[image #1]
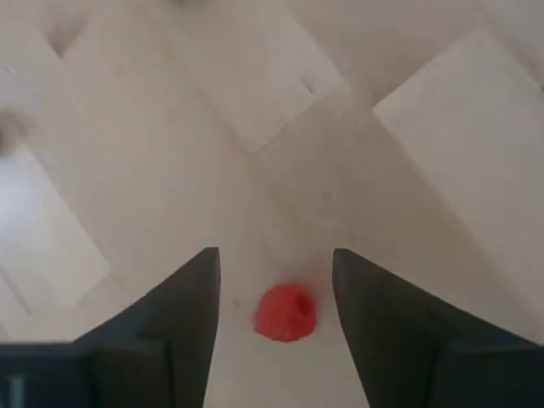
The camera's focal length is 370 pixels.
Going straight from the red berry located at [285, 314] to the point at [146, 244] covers 6.7 centimetres.
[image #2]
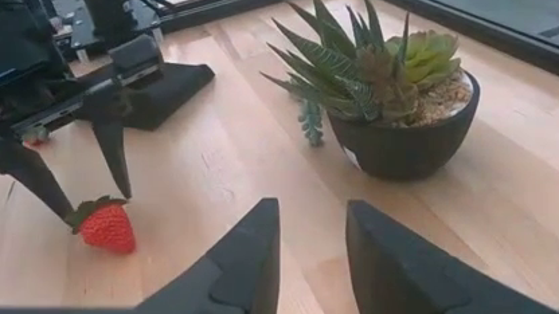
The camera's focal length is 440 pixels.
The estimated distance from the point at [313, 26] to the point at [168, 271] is 17.5 centimetres.
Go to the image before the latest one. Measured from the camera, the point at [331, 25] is 12.9 centimetres away.
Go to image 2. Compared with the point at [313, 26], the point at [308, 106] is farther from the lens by 5.8 centimetres.
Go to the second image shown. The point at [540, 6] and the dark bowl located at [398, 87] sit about 261.2 centimetres from each other.
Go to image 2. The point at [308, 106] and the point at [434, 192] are 10.9 centimetres apart.
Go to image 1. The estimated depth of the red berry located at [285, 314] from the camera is 13.8 centimetres.
